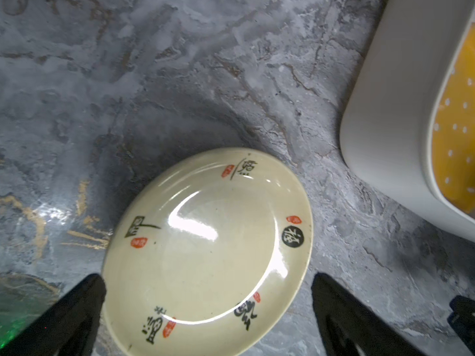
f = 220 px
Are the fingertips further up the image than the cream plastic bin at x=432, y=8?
no

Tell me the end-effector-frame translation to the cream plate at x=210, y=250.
0.003 m right, 0.041 m down and 0.058 m forward

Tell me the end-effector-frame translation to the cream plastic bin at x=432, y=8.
0.164 m right, 0.110 m up and 0.124 m forward

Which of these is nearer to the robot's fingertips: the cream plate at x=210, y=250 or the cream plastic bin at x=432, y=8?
the cream plate

